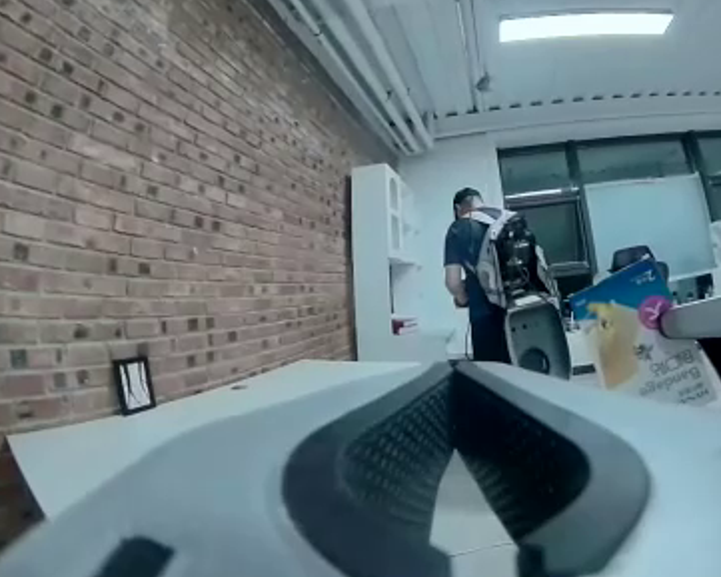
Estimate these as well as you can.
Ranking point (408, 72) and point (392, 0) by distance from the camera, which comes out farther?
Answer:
point (408, 72)
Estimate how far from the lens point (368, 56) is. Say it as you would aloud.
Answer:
one hundred sixty-nine centimetres
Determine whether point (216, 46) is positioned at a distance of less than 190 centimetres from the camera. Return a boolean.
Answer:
true
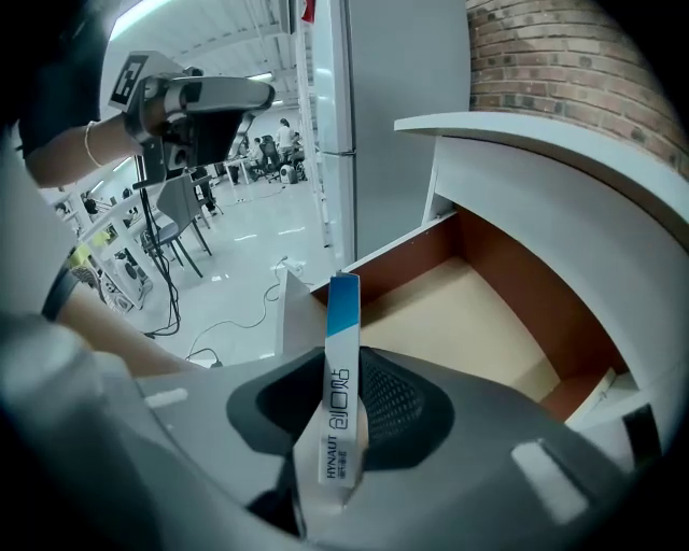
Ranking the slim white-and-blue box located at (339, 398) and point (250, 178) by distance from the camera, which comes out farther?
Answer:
point (250, 178)
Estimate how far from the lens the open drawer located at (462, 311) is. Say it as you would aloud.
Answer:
twenty-two centimetres
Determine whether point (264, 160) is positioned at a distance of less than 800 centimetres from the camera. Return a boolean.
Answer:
true
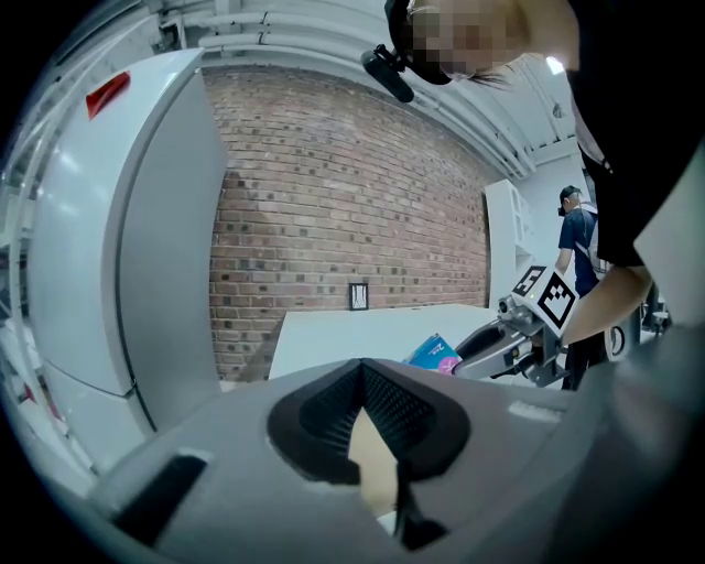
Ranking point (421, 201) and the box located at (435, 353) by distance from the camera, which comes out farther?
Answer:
point (421, 201)
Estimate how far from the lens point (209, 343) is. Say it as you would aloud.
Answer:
fifty-eight centimetres
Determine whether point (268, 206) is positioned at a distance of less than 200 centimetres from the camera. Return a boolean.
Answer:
true
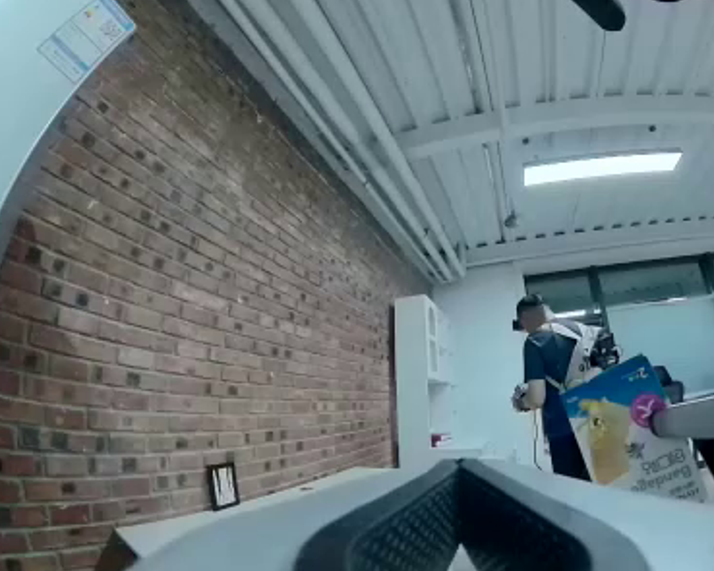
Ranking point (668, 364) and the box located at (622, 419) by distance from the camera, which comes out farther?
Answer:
point (668, 364)
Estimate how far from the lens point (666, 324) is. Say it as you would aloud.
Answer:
two hundred nineteen centimetres
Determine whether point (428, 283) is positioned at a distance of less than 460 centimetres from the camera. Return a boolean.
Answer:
true
